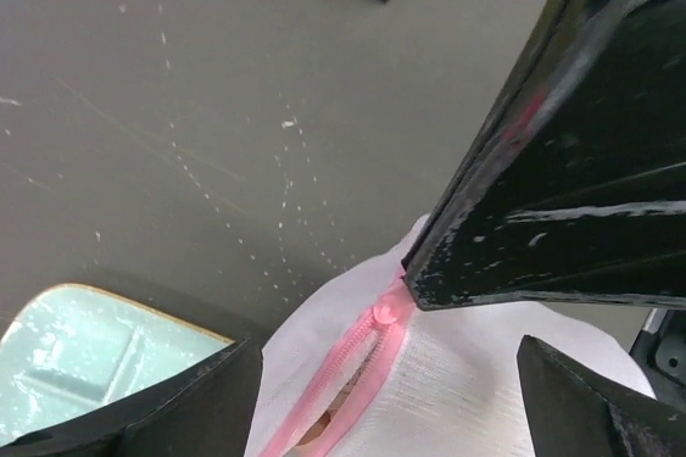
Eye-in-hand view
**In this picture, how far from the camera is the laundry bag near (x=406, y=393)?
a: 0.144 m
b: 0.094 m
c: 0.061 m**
a: 0.144 m

